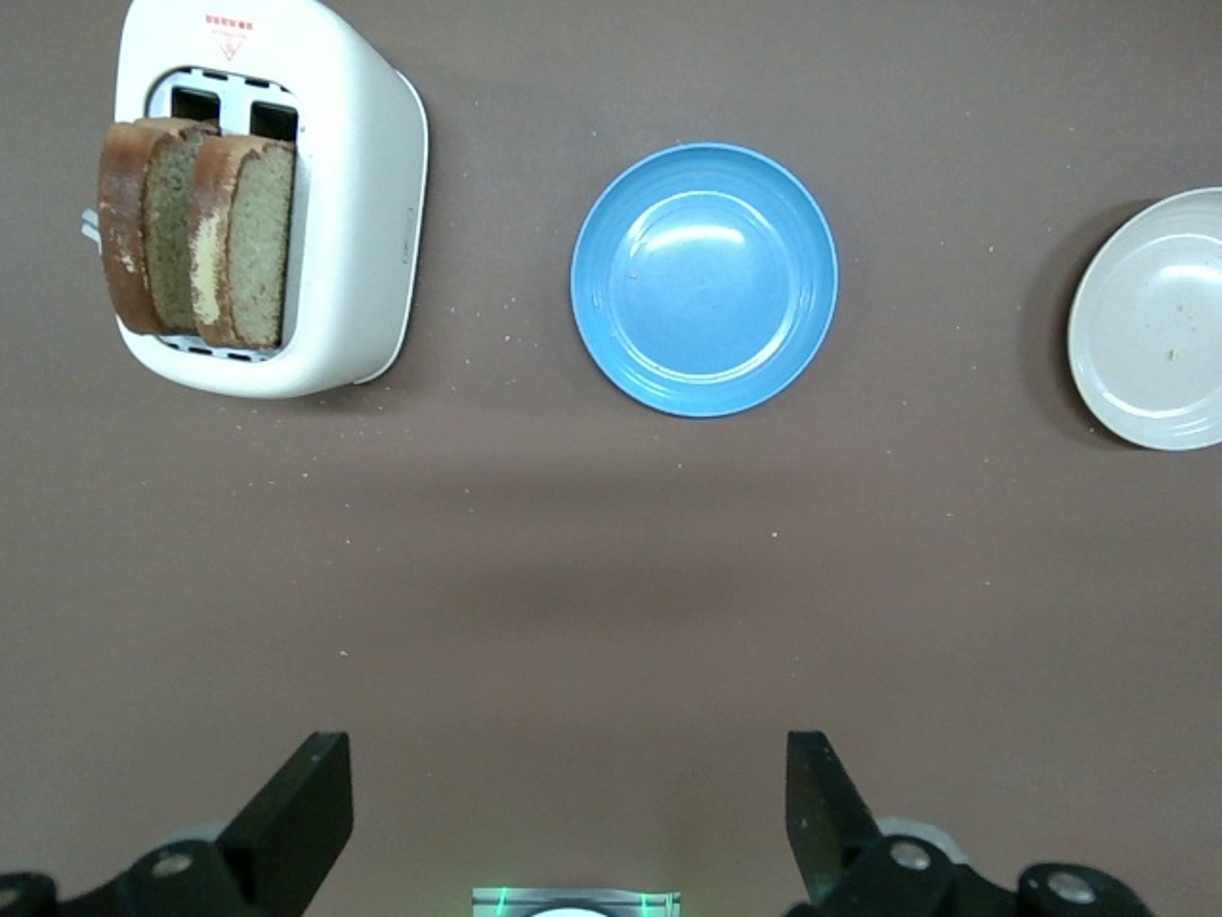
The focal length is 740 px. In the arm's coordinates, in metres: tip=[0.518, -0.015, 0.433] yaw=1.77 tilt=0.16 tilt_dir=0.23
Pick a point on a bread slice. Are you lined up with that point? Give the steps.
Bread slice: at (243, 172)
Where the gripper would land: (601, 411)
Offset right in the picture ≈ -0.159 m
Offset up in the picture ≈ 0.153 m
Picture right, in the arm's axes = (cos(yaw), sin(yaw)) = (cos(1.77), sin(1.77)) = (-0.198, 0.980)
Picture up, in the arm's axes = (-sin(yaw), cos(yaw)) = (-0.980, -0.198)
Move = offset right · picture right + offset up · picture up = -0.159 · (-0.198, 0.980) + 0.153 · (-0.980, -0.198) = (-0.118, -0.186) m
Target = tip + move = (0.518, -0.015) + (-0.118, -0.186) = (0.400, -0.201) m
Distance to move = √((-0.118)² + (-0.186)²) = 0.220 m
Lined up (within 0.02 m)? 0.220 ≥ 0.02, so no
